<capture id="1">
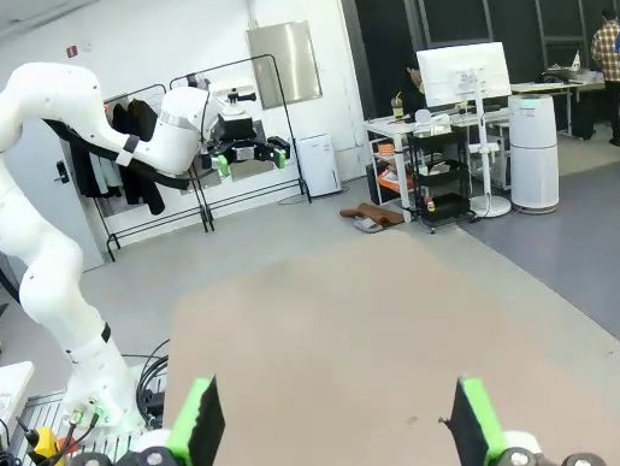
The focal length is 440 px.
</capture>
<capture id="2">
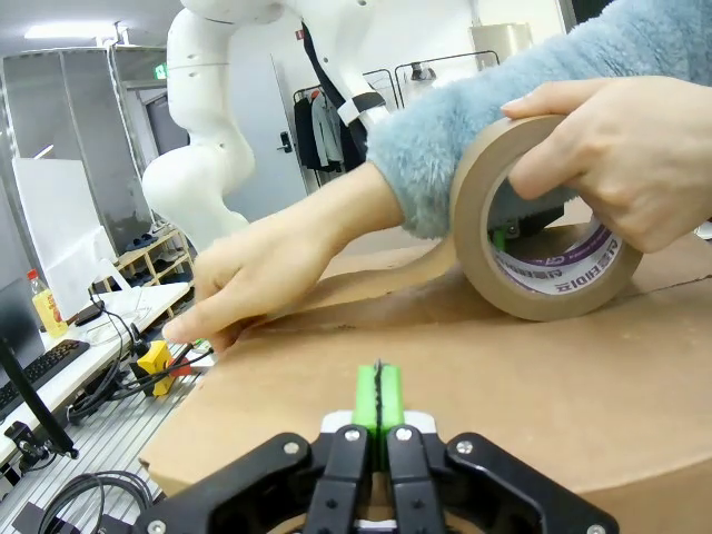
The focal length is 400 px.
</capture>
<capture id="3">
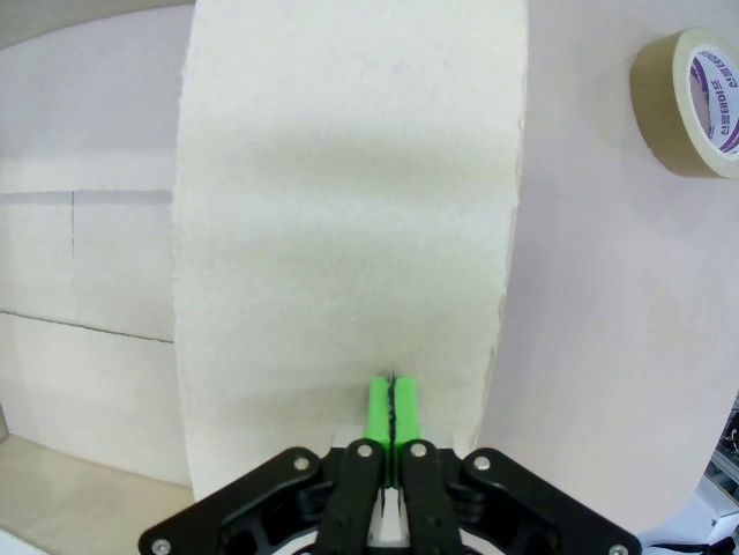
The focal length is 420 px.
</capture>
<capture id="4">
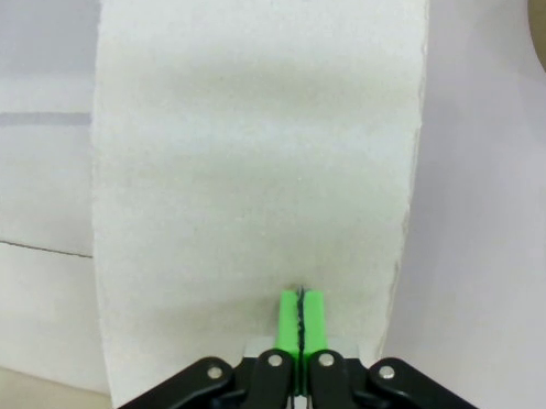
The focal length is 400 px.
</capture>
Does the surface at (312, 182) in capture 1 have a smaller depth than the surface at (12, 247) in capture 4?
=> no
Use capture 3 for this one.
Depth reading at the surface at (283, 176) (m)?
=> ~0.13 m
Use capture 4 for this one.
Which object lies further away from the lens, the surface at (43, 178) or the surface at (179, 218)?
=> the surface at (43, 178)
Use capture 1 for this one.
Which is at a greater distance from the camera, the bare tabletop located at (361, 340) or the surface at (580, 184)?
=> the surface at (580, 184)
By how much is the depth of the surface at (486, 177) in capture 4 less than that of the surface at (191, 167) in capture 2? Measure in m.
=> 0.30 m
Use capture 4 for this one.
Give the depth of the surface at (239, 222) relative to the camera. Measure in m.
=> ~0.14 m
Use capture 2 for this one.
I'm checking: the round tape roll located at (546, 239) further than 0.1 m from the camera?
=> yes
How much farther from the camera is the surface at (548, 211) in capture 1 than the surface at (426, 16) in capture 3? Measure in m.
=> 2.85 m
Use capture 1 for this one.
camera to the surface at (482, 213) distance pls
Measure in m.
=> ~3.08 m
